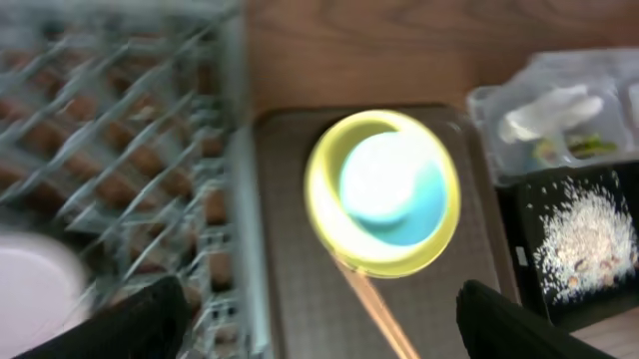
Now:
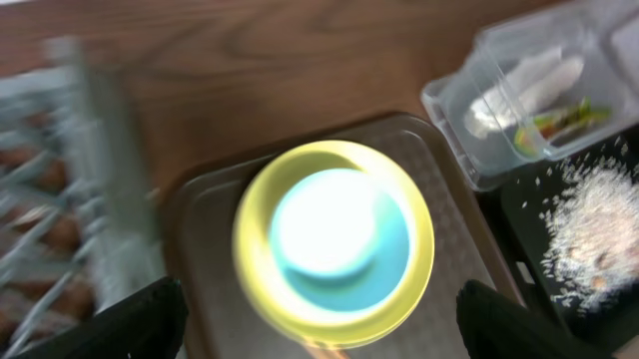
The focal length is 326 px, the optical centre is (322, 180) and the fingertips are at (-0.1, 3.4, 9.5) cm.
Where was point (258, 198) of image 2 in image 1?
[332, 144]
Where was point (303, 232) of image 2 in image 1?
[359, 181]
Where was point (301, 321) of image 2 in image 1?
[346, 244]
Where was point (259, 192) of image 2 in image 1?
[334, 139]
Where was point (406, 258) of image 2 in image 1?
[437, 220]
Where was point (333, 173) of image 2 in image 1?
[393, 138]
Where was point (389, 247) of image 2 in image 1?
[422, 210]
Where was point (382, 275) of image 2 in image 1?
[412, 230]
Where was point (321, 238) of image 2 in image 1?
[372, 190]
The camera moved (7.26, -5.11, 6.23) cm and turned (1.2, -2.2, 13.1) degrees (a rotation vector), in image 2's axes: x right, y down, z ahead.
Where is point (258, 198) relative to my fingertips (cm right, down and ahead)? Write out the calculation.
Match in image 1: (332, 144)
Lens distortion: small
With the camera's turn undone = (332, 144) rotated by (-1.2, 2.2, -13.1) degrees = (337, 148)
Parallax in x = 337 - 258 = 79 px
Pixels from centre = 337 - 322 = 15 px
Depth = (focal length × move right - pixels from centre × move ahead) / parallax = (326 × 7.26 - 15 × 6.23) / 79 = (2366.76 - 93.45) / 79 = 2273.31 / 79 = 28.8 cm
Right of the camera = (x - centre x) × depth / focal length = (258 - 322) × 28.8 / 326 = -5.7 cm
Down from the camera = (y - centre y) × depth / focal length = (198 - 180) × 28.8 / 326 = 1.6 cm
From the fingertips = (right, down, depth) - fingertips = (-5.7, 1.6, 28.8) - (-0.1, 3.4, 9.5) = (-5.6, -1.8, 19.3) cm
Is that point where the fingertips would close? no
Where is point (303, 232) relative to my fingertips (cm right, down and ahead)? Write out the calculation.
Match in image 1: (359, 181)
Lens distortion: small
With the camera's turn undone = (359, 181) rotated by (-1.2, 2.2, -13.1) degrees = (372, 178)
Parallax in x = 372 - 303 = 69 px
Pixels from centre = 372 - 322 = 50 px
Depth = (focal length × move right - pixels from centre × move ahead) / parallax = (326 × 7.26 - 50 × 6.23) / 69 = (2366.76 - 311.5) / 69 = 2055.26 / 69 = 29.8 cm
Right of the camera = (x - centre x) × depth / focal length = (303 - 322) × 29.8 / 326 = -1.7 cm
Down from the camera = (y - centre y) × depth / focal length = (232 - 180) × 29.8 / 326 = 4.8 cm
From the fingertips = (right, down, depth) - fingertips = (-1.7, 4.8, 29.8) - (-0.1, 3.4, 9.5) = (-1.6, 1.4, 20.3) cm
Is that point where the fingertips would close? no
